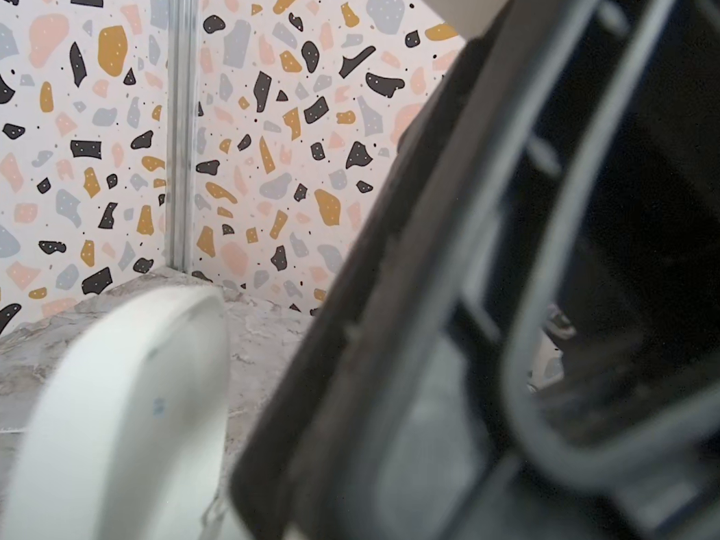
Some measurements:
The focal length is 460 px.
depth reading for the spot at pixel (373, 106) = 69.5 cm
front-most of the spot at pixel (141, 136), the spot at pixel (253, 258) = the spot at pixel (141, 136)
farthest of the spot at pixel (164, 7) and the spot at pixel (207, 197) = the spot at pixel (207, 197)
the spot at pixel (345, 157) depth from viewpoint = 72.7 cm
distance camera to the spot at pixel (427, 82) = 66.7 cm
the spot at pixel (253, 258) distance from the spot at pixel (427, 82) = 40.5 cm
